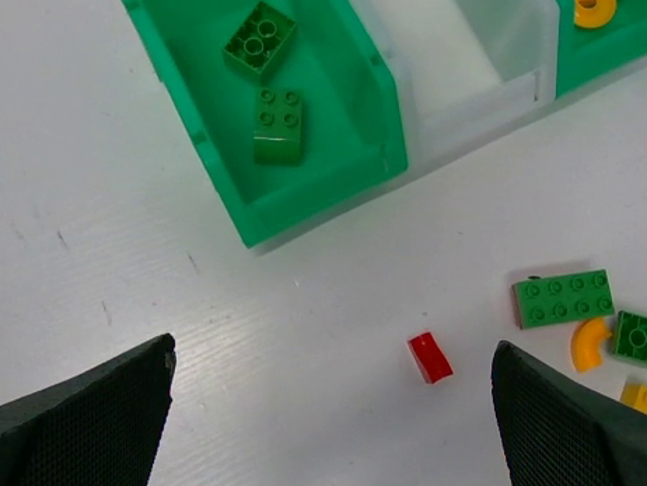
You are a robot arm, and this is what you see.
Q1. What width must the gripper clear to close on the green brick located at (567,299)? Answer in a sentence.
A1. The physical width of the green brick located at (567,299) comes out to 3.1 cm.

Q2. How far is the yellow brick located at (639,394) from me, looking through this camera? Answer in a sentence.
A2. The depth of the yellow brick located at (639,394) is 36.9 cm.

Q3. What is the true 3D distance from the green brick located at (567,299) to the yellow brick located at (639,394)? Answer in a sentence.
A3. A straight line from the green brick located at (567,299) to the yellow brick located at (639,394) would be 8.3 cm long.

